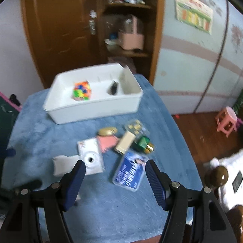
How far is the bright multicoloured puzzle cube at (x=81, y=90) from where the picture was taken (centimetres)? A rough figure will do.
Approximately 39 centimetres.

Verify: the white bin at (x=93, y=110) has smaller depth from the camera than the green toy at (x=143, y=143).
Nope.

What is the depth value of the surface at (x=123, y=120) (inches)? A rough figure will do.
Approximately 14 inches.

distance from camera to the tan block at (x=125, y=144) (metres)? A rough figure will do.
Approximately 0.27 metres.

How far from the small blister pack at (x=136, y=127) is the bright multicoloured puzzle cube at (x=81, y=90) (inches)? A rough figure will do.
Approximately 9 inches.

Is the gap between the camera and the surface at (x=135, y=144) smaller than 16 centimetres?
Nope.

